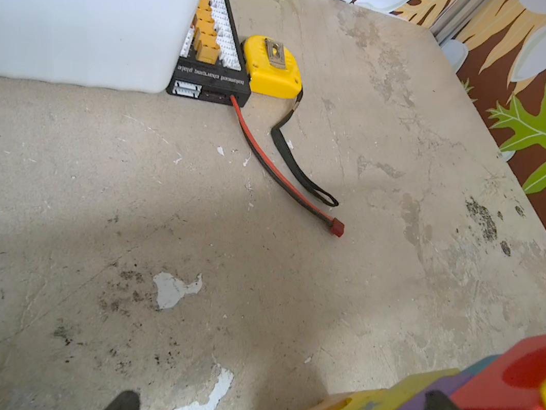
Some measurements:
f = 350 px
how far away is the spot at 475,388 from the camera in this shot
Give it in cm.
~9.8 cm
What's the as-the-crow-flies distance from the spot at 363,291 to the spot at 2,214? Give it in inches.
~9.8 in
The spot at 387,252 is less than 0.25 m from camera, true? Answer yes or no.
no
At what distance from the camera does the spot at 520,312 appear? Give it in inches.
~14.9 in
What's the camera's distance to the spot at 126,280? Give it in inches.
~8.0 in
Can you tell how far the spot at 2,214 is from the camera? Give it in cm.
~18.9 cm
